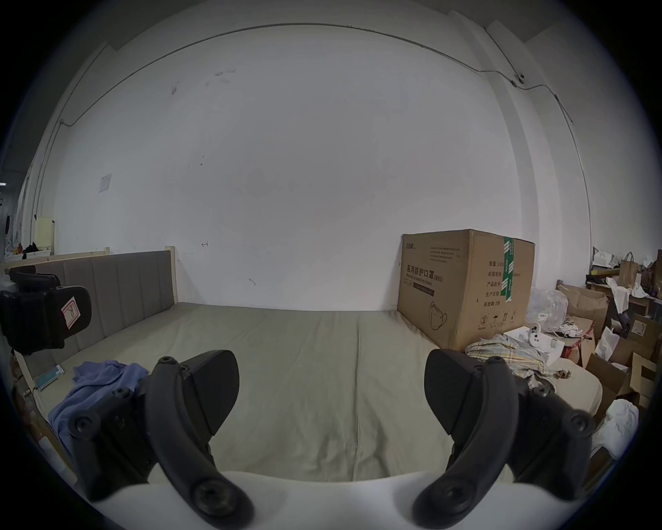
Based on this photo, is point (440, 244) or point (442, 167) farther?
point (442, 167)

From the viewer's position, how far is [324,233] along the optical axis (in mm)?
1139

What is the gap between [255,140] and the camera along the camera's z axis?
103.2 cm

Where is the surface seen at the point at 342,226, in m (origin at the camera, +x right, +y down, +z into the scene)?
(0.072, -0.229, 1.146)

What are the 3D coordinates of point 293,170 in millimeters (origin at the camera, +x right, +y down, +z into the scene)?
(-227, -572, 1080)

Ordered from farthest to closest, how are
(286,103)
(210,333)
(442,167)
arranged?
(442,167), (286,103), (210,333)

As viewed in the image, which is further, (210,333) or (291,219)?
(291,219)

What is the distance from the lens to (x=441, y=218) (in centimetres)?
115.5

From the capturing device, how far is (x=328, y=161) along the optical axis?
3.580 ft

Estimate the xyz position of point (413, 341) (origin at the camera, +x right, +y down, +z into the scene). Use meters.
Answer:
(0.360, 0.331, 0.760)

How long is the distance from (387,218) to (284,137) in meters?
0.829

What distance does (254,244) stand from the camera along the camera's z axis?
1.105m

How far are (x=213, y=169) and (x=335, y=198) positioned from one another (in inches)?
32.51

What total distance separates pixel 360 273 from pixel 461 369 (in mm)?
1131

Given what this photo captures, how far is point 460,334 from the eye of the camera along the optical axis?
625 mm

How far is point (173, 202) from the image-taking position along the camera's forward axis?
1015 millimetres

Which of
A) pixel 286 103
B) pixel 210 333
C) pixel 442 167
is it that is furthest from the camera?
pixel 442 167

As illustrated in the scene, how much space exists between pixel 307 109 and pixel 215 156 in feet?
2.239

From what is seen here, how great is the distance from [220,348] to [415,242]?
1070mm

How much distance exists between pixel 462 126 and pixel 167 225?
7.695 ft

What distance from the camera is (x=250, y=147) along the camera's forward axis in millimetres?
1034

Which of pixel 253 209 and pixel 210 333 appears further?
pixel 253 209

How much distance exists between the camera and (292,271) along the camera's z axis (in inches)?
44.98
